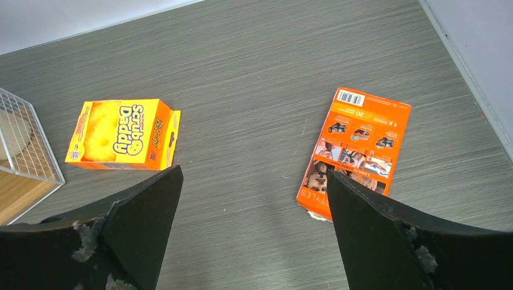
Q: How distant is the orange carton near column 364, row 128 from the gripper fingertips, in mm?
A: 249
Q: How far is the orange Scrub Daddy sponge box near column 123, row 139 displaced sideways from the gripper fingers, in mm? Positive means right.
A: -195
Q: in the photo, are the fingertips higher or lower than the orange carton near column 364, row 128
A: lower
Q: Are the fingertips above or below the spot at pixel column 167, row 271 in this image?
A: above
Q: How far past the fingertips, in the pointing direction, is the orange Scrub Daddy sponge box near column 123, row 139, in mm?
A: 168
